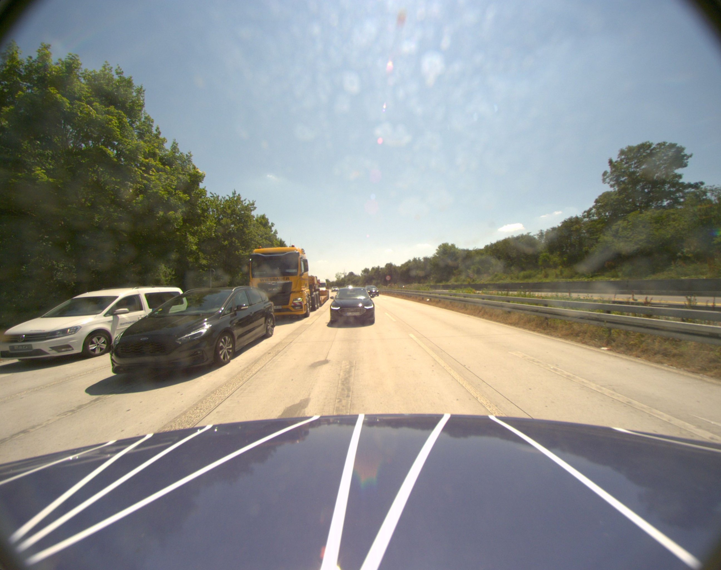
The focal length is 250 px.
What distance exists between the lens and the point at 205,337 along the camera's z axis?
4.78m

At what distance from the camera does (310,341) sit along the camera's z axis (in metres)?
7.70

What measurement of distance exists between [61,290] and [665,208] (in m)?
45.7

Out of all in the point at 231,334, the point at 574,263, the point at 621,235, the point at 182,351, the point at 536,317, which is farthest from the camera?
the point at 574,263

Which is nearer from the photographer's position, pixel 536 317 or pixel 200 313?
pixel 200 313

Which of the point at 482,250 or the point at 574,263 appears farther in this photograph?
the point at 482,250

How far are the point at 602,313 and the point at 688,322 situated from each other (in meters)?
1.64

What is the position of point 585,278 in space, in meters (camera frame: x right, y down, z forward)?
(20.55, -0.84, 23.22)

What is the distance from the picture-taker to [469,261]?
49.7 metres

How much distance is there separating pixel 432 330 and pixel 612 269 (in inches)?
937

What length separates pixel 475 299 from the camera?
1260 centimetres

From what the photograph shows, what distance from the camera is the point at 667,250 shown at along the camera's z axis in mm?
19281

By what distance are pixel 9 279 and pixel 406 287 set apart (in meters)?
28.6

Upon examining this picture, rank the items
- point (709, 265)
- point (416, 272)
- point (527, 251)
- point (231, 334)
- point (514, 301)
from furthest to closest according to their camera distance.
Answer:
point (416, 272) → point (527, 251) → point (709, 265) → point (514, 301) → point (231, 334)

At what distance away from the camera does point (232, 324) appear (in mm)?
5668

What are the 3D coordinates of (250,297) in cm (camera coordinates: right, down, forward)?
(-316, 29, 719)

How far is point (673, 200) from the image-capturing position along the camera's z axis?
23165mm

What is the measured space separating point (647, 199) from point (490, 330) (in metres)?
29.8

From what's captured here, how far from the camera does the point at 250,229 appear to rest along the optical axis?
24.5 meters

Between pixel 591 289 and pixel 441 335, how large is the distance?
74.7 ft

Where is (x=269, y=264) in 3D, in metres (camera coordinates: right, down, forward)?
(-5.00, -1.27, 13.64)

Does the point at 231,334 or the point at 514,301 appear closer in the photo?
the point at 231,334

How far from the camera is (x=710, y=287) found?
1536 cm
